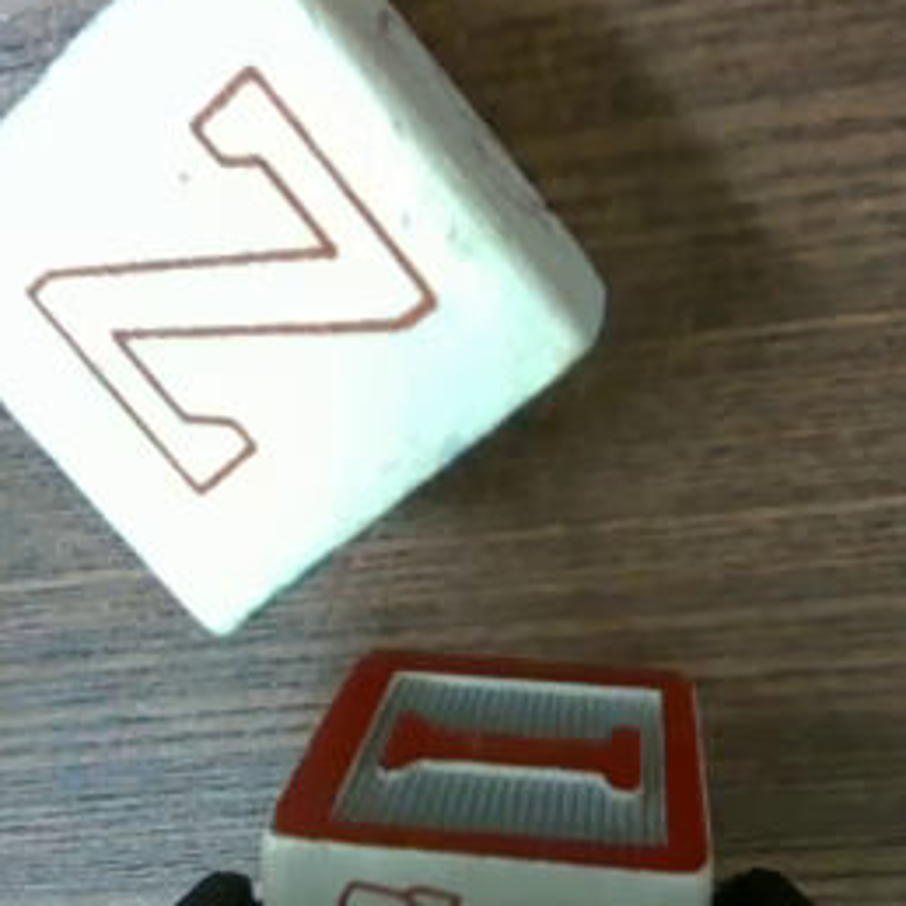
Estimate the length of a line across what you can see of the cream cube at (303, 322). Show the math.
Physical size: about 2.9 cm
Opposite edges: (63, 55), (434, 469)
Apparent size = sqrt((434 - 63)^2 + (469 - 55)^2) = 556 px
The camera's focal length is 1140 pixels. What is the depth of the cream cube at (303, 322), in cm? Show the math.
Depth = focal length * physical size / apparent size = 1140 * 2.9 / 556 = 5.9 cm
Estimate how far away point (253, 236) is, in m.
0.06
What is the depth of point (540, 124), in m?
0.09
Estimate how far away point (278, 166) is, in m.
0.06
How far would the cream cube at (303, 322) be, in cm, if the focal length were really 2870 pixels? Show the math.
Depth = focal length * physical size / apparent size = 2870 * 2.9 / 556 = 15.0 cm
